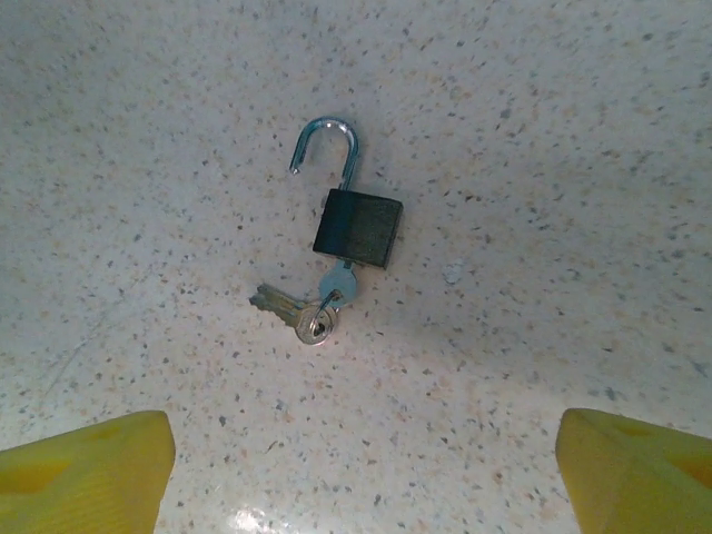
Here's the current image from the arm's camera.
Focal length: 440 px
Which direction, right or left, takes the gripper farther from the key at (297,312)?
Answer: right
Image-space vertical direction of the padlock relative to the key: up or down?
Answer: up
